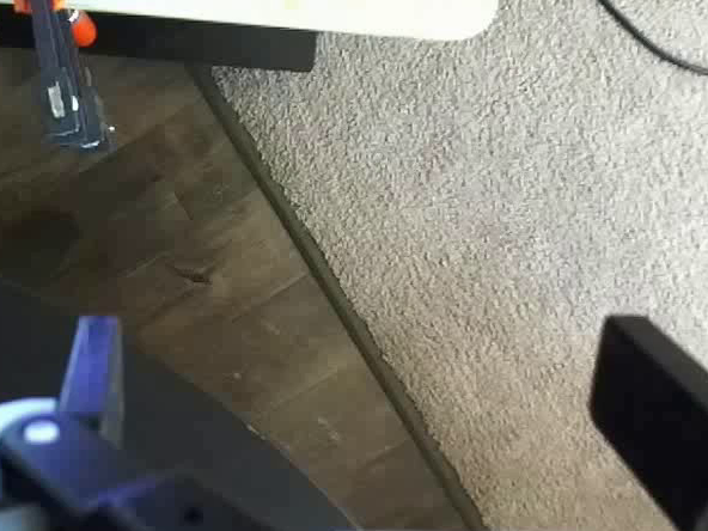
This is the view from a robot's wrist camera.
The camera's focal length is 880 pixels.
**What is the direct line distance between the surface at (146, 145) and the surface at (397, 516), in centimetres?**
63.7 cm

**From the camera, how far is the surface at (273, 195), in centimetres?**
118.9 cm

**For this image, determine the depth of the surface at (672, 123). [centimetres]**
122.4 cm

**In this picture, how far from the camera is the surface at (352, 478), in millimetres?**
1273 mm

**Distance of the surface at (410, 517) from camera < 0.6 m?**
nope

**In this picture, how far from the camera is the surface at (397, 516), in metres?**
1.289 m

